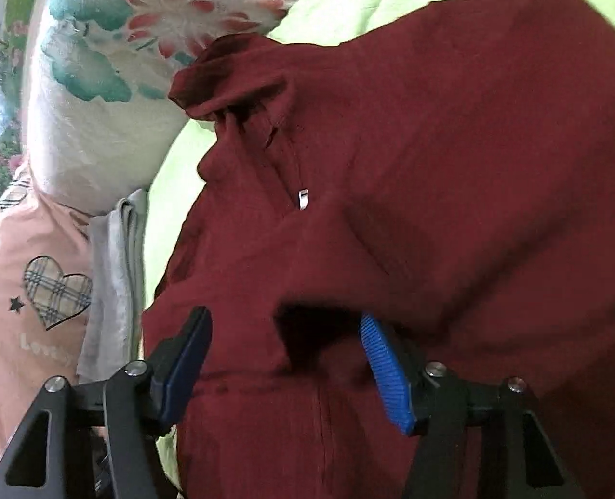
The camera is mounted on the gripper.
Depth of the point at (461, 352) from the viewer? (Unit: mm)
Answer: 118 mm.
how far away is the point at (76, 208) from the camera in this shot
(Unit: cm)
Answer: 61.9 cm.
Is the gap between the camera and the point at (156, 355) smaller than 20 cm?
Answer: Yes.
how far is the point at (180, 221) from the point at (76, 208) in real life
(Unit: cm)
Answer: 48.5 cm.
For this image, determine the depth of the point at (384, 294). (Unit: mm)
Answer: 122 mm.
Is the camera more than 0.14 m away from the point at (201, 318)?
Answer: No.
